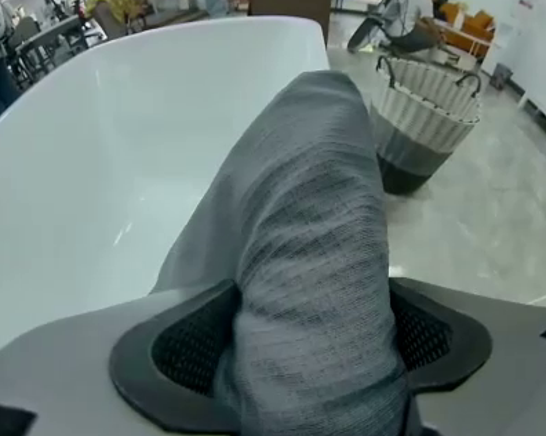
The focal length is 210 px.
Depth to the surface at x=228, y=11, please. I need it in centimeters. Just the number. 324.1
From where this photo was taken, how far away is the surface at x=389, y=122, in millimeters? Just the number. 554
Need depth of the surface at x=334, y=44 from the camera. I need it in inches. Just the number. 69.1
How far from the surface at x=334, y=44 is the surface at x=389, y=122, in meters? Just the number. 2.015
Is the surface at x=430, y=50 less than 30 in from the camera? No
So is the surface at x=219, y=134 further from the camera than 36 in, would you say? No
